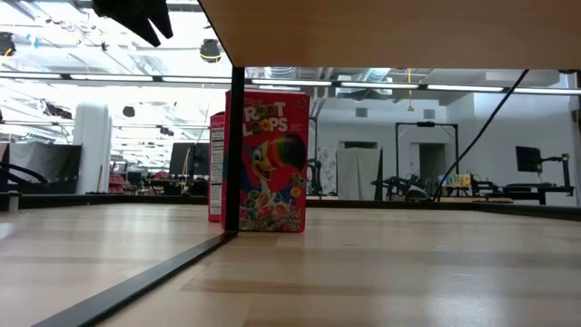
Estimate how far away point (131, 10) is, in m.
0.446
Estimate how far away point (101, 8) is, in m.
0.442
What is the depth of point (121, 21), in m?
0.447
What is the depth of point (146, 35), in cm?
45.7
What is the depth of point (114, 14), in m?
0.436
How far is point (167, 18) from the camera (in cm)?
41.7
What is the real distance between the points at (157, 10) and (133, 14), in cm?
7.2
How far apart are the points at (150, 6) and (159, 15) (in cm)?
1.5
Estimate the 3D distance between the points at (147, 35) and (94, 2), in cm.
8.4
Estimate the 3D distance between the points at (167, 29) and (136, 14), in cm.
7.5
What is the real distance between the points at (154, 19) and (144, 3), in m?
0.022
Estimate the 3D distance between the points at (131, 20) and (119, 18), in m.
0.016
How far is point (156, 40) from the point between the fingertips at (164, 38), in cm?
2.6
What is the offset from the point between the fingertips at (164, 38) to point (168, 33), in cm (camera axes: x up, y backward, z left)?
-0.3, 2.6, -1.6
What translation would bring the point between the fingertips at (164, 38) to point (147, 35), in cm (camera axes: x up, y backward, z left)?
0.8, -0.8, 3.0
